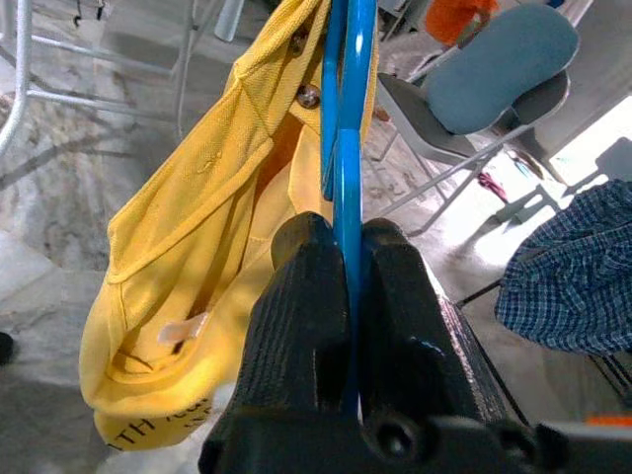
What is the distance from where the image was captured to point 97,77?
1102 mm

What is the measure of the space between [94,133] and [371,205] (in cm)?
84.6

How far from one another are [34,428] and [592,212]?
1.040 m

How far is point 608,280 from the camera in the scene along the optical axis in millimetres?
680

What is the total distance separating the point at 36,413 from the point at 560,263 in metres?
0.933

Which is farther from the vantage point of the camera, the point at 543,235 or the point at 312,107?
the point at 543,235

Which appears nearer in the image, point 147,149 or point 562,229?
point 562,229

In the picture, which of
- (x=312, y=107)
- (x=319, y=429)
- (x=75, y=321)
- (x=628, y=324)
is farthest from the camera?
(x=75, y=321)

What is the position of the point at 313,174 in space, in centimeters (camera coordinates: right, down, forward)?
(0.0, -1.9, 12.6)

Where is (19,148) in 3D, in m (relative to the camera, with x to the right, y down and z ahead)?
(-0.657, -0.189, 0.889)

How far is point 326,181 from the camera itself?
110 millimetres

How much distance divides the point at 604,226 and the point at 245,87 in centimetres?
81.0

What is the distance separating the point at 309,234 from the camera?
0.082m

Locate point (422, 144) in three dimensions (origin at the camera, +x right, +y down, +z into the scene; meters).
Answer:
(0.281, -0.233, 1.048)

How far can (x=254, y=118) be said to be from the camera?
0.439ft

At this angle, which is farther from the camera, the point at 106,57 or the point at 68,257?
the point at 106,57

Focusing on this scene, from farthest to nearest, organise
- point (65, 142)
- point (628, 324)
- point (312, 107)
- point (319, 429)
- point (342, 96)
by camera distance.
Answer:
point (65, 142), point (628, 324), point (312, 107), point (342, 96), point (319, 429)

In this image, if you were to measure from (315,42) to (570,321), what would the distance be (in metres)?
0.778

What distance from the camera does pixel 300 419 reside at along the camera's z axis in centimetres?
6.0

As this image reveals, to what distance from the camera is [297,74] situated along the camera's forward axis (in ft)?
0.410

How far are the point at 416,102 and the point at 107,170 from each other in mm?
865

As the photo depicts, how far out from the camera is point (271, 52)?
12.2 cm

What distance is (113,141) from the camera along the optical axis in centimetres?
100.9
